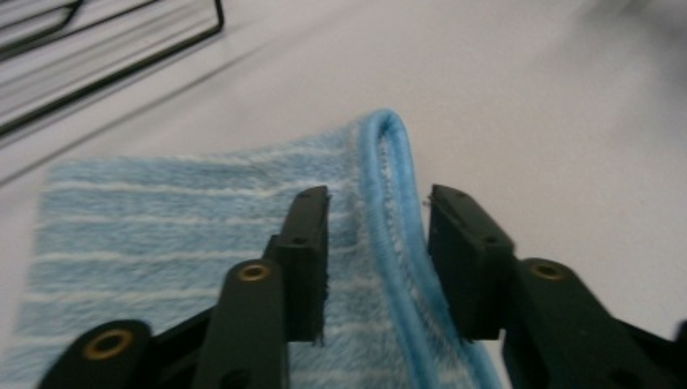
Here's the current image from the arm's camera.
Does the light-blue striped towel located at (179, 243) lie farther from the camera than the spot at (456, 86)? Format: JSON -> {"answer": false}
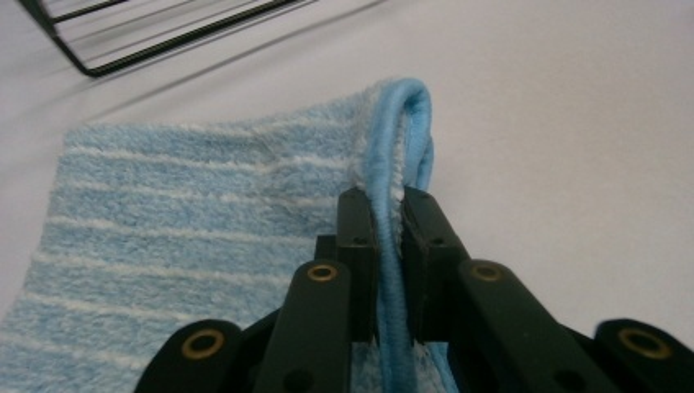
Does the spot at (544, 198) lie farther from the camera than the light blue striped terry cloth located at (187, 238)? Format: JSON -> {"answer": true}
